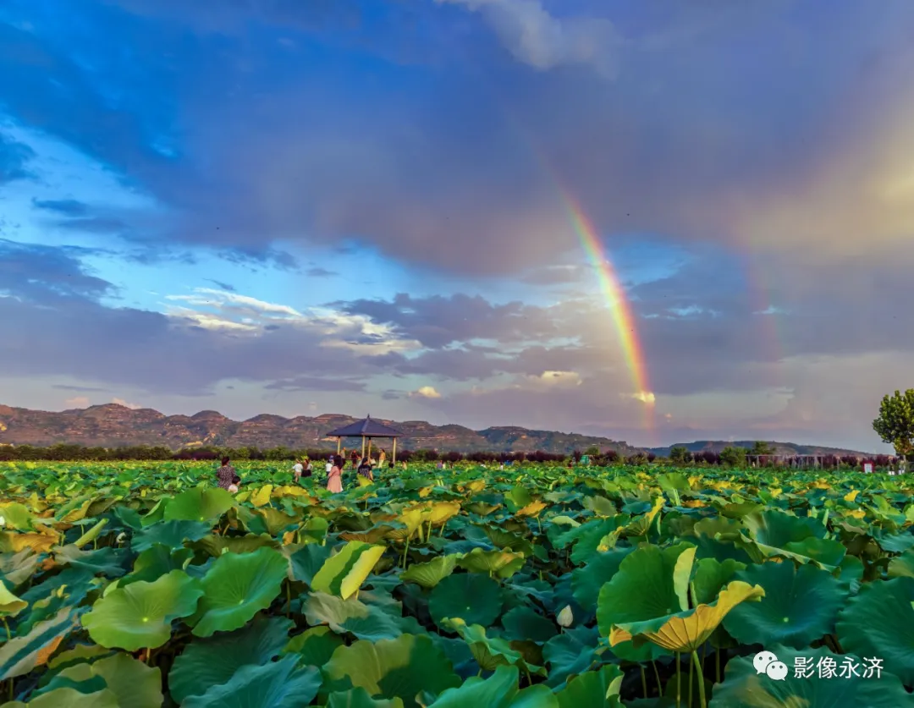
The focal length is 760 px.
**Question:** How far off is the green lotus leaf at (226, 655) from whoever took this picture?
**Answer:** About 245 cm.

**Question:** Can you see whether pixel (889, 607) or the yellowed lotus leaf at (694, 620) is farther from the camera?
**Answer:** The more distant is pixel (889, 607).

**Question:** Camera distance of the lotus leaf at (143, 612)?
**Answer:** The lotus leaf at (143, 612) sits about 249 cm away.

